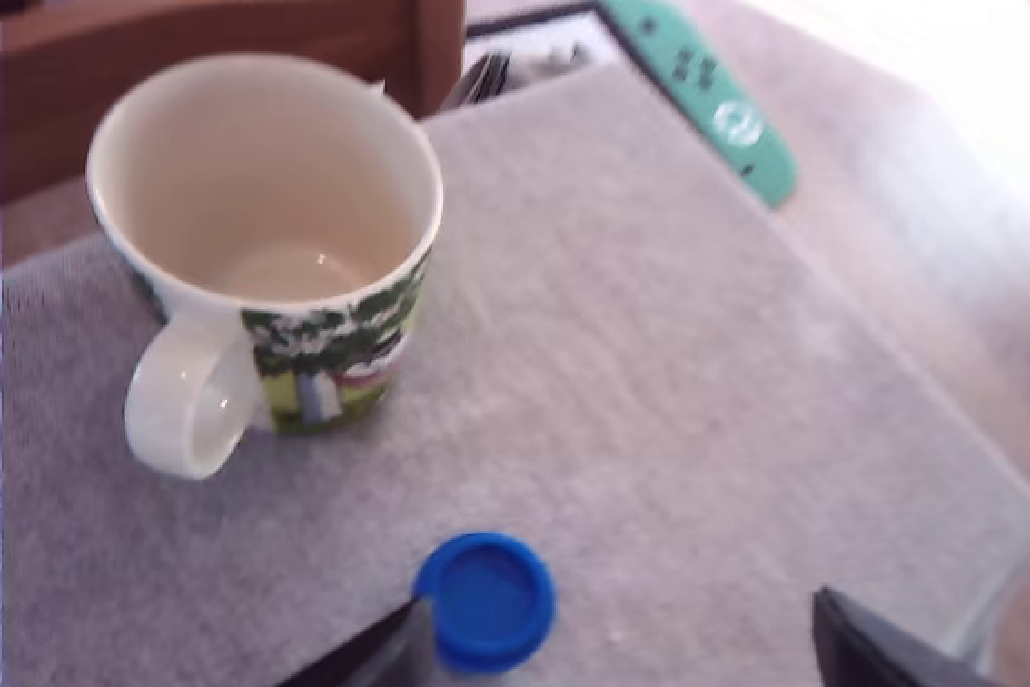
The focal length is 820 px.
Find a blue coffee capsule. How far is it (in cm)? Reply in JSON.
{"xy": [482, 600], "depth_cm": 20.7}
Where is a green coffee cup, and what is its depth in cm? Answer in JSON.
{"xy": [267, 248], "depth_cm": 26.8}
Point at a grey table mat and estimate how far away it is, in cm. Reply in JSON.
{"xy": [691, 411], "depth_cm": 29.5}
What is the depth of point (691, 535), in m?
0.27
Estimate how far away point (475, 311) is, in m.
0.29
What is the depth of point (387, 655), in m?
0.11
